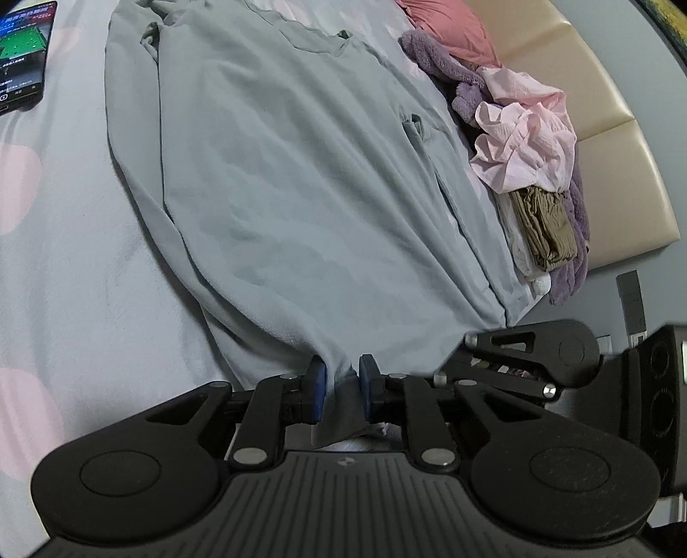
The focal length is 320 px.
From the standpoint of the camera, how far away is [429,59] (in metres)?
0.585

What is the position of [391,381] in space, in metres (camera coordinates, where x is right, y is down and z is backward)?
(0.015, 0.032, -0.108)

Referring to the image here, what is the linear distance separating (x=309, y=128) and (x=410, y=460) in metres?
0.310

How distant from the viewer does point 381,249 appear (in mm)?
330

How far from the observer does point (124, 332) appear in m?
0.165

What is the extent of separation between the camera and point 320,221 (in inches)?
11.10

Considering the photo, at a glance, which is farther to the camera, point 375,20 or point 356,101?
point 375,20

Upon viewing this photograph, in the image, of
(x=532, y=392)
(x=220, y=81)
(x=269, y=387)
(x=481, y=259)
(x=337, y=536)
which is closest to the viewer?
(x=337, y=536)

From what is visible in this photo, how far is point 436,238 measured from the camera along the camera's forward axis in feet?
1.228

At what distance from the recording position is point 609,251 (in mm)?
892

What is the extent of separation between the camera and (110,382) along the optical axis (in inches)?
5.99

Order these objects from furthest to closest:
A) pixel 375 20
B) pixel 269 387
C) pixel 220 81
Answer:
pixel 375 20 > pixel 220 81 > pixel 269 387

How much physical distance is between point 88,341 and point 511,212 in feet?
2.258

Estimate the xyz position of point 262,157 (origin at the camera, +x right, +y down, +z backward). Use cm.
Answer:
(-7.1, -11.0, -24.9)

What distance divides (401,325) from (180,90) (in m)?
0.310

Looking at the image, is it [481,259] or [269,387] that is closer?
[269,387]

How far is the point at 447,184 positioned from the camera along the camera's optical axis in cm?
47.5

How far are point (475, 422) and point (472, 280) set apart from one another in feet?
1.324

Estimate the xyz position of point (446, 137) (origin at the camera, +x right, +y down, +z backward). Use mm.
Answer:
(175, -267, -509)

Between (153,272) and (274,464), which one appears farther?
(153,272)

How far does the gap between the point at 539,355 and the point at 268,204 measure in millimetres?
224

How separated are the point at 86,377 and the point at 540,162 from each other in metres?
0.766

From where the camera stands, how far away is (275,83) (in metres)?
0.281
